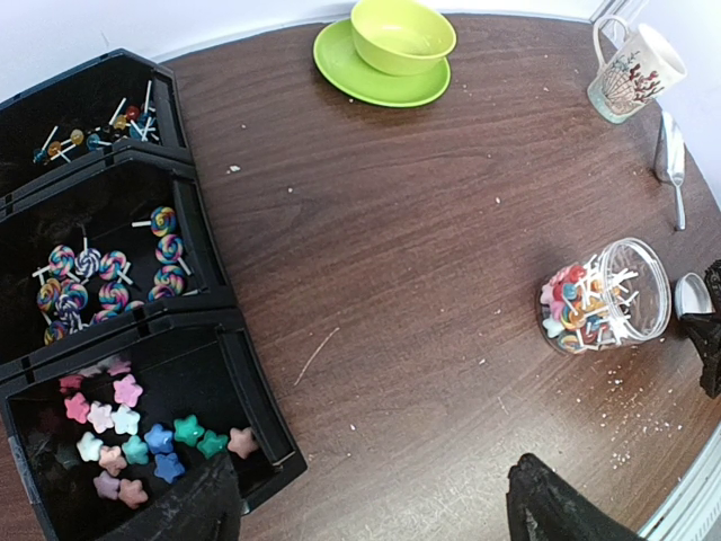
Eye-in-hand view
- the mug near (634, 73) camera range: 14 inches
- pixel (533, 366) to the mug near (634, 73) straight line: 16 inches
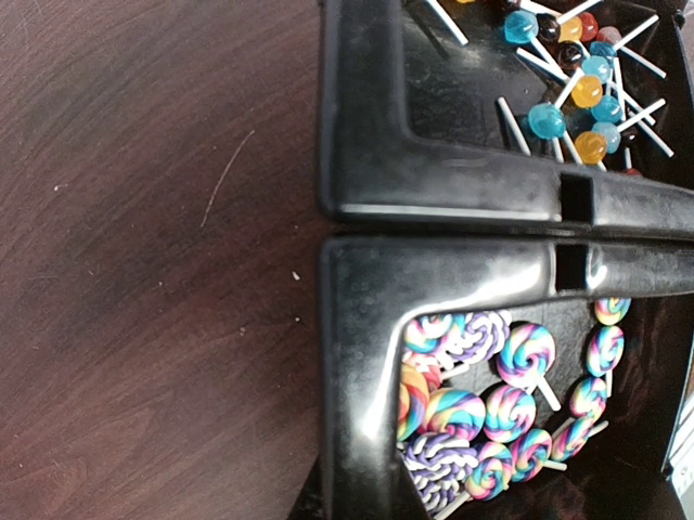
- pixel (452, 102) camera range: 5 inches
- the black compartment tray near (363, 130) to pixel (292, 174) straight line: 6 inches
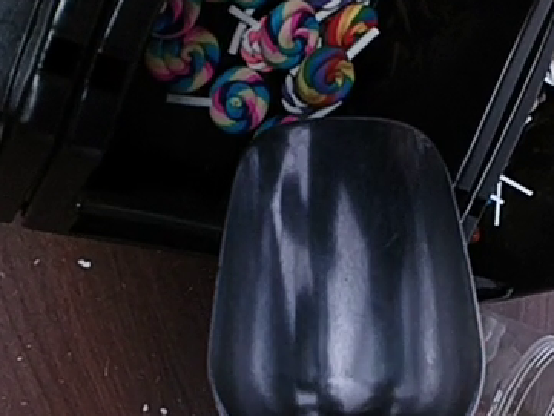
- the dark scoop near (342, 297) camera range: 4 inches
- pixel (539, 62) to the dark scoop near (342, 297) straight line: 4 inches
